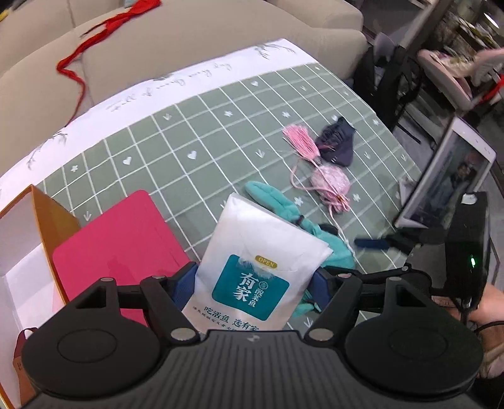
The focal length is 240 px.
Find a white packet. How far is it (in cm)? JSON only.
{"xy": [260, 261], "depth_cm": 12.0}
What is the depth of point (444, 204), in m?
0.291
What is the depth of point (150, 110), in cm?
36.4
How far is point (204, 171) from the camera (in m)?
0.335
